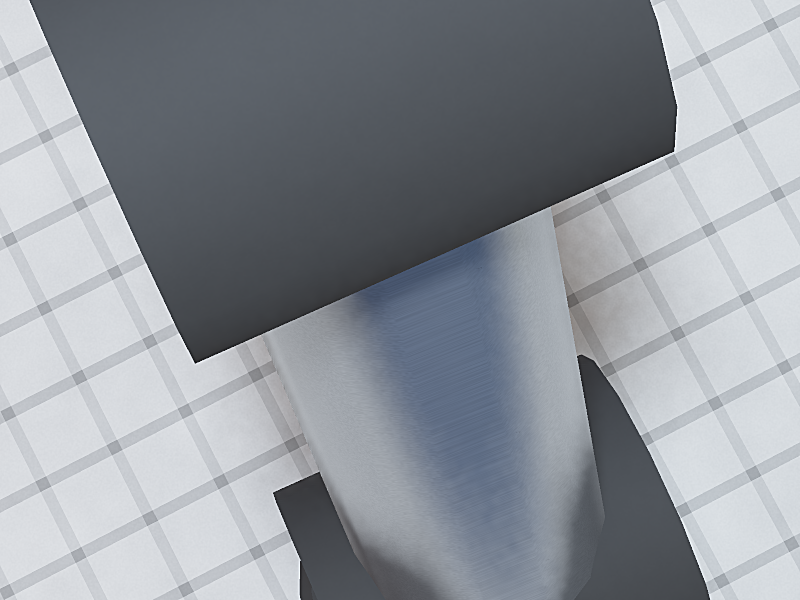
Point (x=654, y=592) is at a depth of 62.5 cm.
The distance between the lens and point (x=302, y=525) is 63.2 cm.
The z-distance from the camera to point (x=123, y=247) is 81.0 cm.
